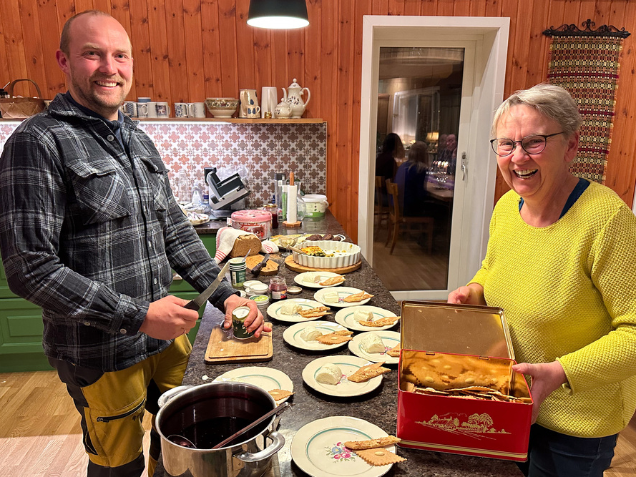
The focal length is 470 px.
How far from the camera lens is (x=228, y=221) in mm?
2944

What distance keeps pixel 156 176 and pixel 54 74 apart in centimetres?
252

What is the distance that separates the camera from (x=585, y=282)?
1147mm

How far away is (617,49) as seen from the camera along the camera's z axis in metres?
3.82

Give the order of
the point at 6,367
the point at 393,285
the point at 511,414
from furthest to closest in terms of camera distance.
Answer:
the point at 393,285, the point at 6,367, the point at 511,414

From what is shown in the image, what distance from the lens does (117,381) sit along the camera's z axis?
59.4 inches

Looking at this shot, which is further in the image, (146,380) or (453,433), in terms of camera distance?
(146,380)

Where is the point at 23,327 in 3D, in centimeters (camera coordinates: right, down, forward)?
(-197, 60, 316)

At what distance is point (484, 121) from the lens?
3.94m

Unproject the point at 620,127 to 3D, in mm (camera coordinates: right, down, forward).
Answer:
(2543, -932, 4008)

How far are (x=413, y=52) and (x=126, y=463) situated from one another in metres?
3.63

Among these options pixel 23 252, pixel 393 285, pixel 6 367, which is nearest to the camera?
pixel 23 252

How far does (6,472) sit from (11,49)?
9.41 feet

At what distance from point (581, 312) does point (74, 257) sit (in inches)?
54.6

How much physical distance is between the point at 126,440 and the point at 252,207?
2522 millimetres

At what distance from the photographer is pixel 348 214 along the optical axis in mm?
4077

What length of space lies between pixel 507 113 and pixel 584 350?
618 millimetres

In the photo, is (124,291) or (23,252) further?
(124,291)

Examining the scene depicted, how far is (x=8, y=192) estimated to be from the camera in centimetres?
126

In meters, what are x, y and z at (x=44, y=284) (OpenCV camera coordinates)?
(-0.73, 0.12, 1.26)

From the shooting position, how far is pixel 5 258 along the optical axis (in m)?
1.27

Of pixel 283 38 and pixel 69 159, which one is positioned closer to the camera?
pixel 69 159

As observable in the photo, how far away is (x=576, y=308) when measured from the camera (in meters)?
1.16
